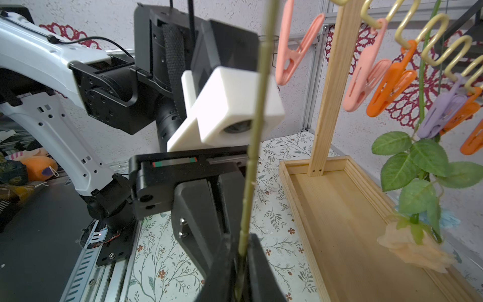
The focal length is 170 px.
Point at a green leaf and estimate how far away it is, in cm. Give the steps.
Location: (393, 143)
Endpoints: (387, 133), (394, 154)
Apparent size = sqrt((394 - 387)^2 + (154 - 133)^2) = 22 px
Real size: about 3.2 cm
Depth = focal length * real size / apparent size = 170 * 3.2 / 22 = 24.7 cm
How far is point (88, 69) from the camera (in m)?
0.178
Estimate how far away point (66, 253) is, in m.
0.420
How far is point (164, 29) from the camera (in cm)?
13.2
